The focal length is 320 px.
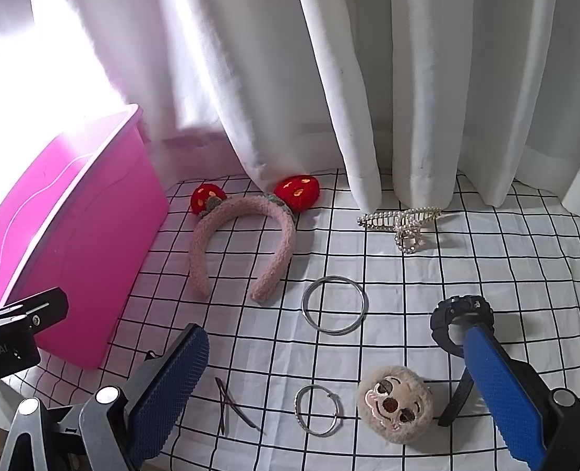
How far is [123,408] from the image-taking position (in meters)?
0.069

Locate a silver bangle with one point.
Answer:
(335,305)

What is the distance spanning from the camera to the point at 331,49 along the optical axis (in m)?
0.267

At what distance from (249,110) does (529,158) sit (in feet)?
1.331

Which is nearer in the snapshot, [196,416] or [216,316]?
[196,416]

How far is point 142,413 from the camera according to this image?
6.8cm

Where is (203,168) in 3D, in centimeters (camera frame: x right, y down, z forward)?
(-15.5, -11.7, 54.4)

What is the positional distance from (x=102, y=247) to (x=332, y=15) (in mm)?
372

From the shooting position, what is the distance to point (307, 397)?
0.970 feet

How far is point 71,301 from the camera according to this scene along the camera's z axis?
12.36 inches

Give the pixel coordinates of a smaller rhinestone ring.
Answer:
(318, 410)

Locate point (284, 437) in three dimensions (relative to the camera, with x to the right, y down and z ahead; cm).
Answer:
(-1.2, 19.8, 27.1)

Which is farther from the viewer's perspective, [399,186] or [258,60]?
[399,186]

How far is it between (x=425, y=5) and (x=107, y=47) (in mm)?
415

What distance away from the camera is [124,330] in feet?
1.276

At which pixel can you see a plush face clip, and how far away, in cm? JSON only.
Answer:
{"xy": [395, 404], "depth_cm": 23.8}

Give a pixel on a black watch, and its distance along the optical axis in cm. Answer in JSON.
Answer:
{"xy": [460, 323], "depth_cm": 25.9}

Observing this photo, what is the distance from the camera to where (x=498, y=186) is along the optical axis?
1.194 feet

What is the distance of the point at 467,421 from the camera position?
0.786 ft

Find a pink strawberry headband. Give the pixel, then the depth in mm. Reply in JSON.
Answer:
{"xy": [285, 245], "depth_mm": 390}

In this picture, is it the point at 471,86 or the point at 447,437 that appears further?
the point at 471,86

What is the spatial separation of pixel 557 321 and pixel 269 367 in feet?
1.120
